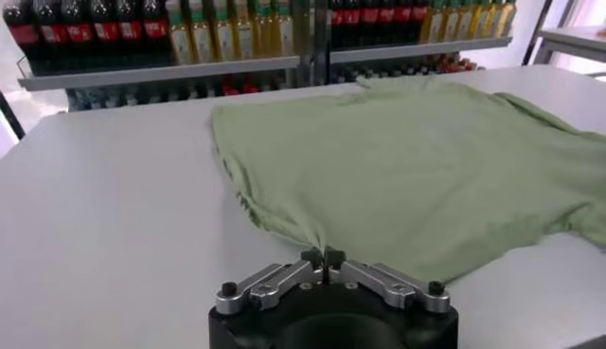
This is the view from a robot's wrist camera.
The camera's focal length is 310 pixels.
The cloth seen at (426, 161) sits 42 centimeters from the camera.
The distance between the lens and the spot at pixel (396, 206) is 35 centimeters.
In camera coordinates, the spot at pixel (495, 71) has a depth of 77 centimeters.
